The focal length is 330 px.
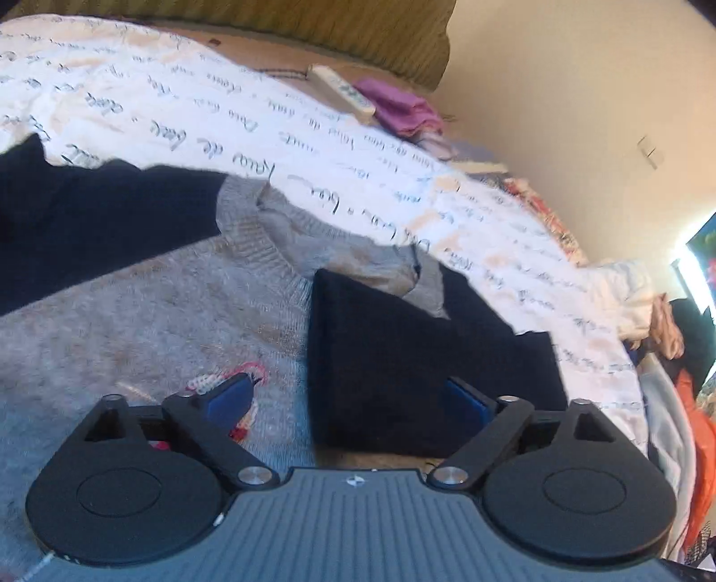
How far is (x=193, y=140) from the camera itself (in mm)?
225

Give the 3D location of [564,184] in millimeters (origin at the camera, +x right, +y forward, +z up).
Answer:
(1131, 1438, 622)

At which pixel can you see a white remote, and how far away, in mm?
[345, 92], 580 mm

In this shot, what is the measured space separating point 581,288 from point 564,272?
4.2 cm

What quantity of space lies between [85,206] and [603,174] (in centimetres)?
196.9

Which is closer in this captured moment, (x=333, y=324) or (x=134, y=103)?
(x=333, y=324)

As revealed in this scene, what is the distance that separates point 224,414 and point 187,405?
0.026 m

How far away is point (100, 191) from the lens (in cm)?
14.8

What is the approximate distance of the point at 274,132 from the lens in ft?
0.952

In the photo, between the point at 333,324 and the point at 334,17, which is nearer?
the point at 333,324

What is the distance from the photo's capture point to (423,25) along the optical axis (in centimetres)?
104.7

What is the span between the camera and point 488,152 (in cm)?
121.3

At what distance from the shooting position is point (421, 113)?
0.665 m

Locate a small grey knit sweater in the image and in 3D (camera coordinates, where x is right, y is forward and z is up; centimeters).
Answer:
(148,323), at (-9.6, 13.6, -1.0)

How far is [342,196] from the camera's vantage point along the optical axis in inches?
11.30

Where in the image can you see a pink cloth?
(398, 108)

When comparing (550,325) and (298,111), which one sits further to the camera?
(550,325)

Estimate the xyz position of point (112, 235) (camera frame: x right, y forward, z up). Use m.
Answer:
(-0.127, 0.141, 0.035)

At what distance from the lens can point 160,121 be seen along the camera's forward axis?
0.713 feet

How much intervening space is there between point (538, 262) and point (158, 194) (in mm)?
506
